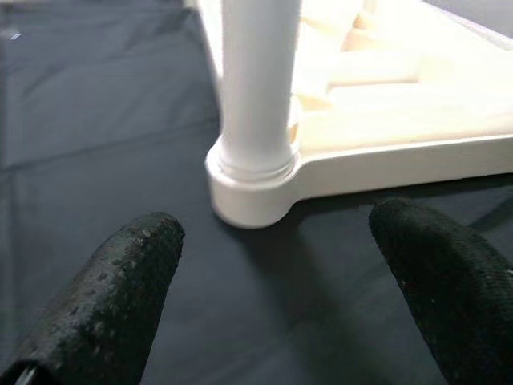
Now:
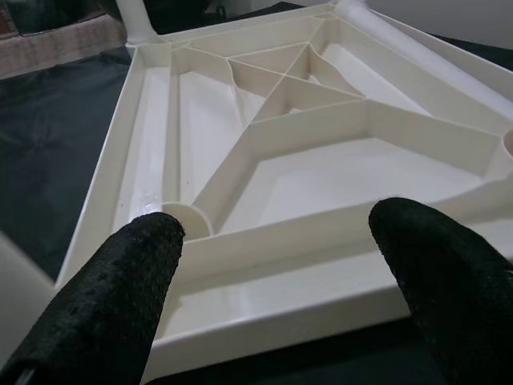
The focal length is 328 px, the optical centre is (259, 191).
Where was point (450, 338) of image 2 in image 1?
on the gripper
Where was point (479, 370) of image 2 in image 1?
on the gripper
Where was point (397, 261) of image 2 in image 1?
on the gripper
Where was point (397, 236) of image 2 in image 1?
on the gripper
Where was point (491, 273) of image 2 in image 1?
on the gripper
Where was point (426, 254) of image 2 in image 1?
on the gripper
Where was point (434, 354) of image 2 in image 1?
on the gripper
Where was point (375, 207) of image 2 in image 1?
on the gripper
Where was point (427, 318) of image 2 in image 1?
on the gripper
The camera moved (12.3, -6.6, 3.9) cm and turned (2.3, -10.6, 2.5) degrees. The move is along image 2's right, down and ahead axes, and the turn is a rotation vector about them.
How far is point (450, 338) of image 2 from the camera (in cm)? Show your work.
In image 1: it moves with the camera, so can't triangulate
Depth ≈ 6.7 cm
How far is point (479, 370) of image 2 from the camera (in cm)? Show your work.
In image 1: it moves with the camera, so can't triangulate
Depth ≈ 6.0 cm
